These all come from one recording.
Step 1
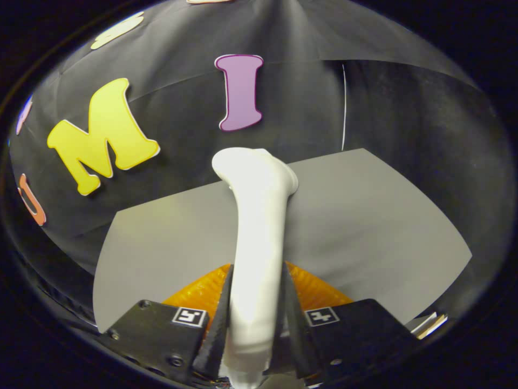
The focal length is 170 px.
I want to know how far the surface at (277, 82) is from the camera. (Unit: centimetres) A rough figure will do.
41cm

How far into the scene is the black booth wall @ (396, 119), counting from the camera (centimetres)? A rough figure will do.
30cm

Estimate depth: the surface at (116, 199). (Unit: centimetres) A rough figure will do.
44cm

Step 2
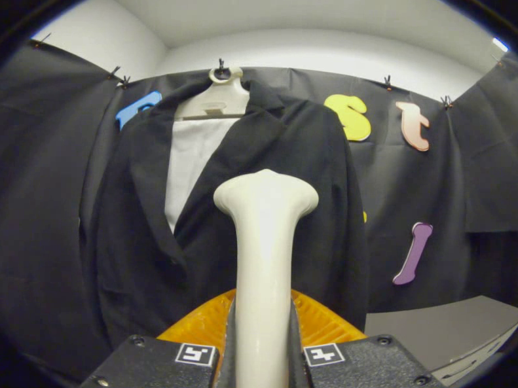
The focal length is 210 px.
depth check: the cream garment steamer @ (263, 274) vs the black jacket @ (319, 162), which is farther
the black jacket

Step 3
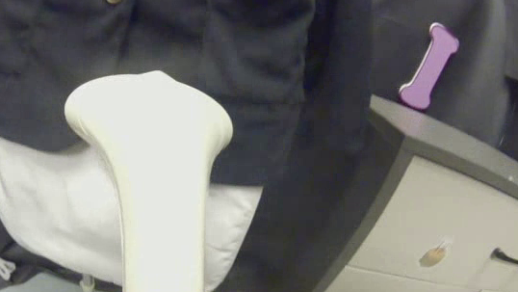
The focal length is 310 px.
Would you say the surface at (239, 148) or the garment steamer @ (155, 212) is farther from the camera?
the surface at (239, 148)

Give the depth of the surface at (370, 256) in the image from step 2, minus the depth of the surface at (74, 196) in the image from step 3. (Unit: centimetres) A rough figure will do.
37cm

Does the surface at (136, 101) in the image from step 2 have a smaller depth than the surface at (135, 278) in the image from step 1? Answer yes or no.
no

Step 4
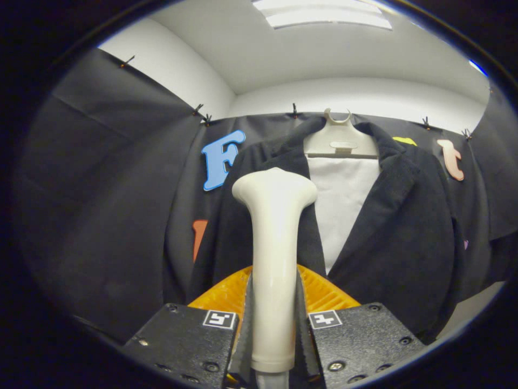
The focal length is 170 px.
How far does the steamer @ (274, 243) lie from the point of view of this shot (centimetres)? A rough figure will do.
12cm

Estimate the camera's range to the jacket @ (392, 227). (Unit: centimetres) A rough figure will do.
16cm

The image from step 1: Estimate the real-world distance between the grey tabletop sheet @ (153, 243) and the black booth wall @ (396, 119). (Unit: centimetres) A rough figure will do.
59cm

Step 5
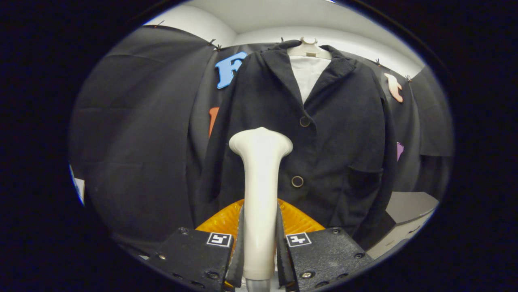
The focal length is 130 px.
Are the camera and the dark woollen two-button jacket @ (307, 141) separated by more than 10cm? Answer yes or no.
yes

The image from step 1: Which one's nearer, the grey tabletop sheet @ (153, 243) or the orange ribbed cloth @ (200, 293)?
the orange ribbed cloth

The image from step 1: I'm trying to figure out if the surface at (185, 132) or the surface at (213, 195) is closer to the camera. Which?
the surface at (213, 195)

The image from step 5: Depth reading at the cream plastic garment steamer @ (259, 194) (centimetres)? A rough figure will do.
12cm

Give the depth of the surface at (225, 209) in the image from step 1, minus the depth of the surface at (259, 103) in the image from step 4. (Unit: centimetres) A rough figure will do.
-140cm

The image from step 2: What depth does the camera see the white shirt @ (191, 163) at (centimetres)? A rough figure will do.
28cm

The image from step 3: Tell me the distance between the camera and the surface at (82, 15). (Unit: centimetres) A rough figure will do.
23cm

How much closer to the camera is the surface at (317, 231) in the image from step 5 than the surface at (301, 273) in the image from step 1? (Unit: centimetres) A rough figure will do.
5cm

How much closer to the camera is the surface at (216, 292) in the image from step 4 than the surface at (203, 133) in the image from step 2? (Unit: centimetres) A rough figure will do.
20cm

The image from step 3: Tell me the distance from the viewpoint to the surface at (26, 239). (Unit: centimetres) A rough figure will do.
29cm

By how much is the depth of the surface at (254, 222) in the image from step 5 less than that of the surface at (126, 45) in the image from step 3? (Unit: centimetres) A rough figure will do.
16cm

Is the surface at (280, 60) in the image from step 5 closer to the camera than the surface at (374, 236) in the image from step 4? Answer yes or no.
no

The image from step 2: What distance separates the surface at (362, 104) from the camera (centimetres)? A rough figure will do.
73cm

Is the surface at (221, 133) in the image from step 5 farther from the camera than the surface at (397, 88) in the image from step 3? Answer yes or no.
no

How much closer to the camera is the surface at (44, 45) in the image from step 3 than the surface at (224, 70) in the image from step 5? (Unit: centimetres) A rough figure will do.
50cm

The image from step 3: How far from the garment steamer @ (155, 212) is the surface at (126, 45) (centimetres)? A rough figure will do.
21cm

